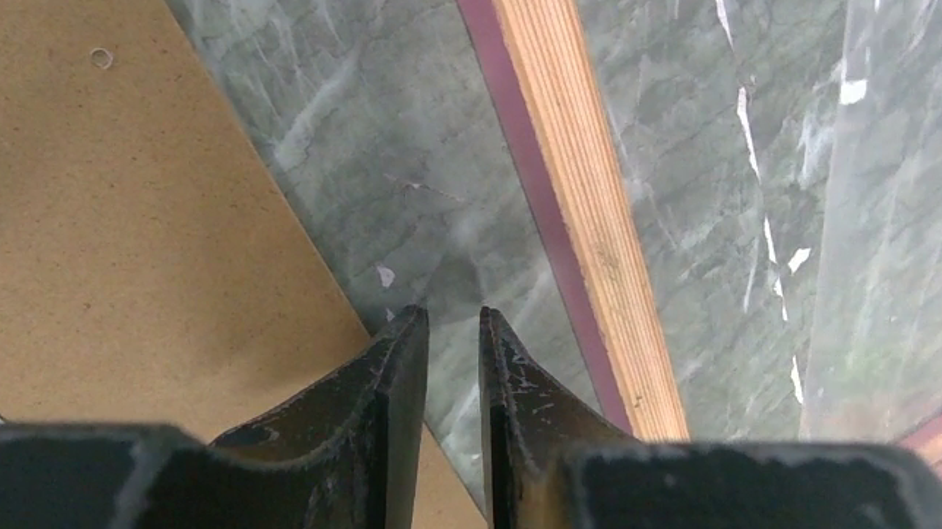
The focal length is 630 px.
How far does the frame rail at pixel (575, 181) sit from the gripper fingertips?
That's about 0.044 m.
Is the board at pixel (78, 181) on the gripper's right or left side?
Easy: left.
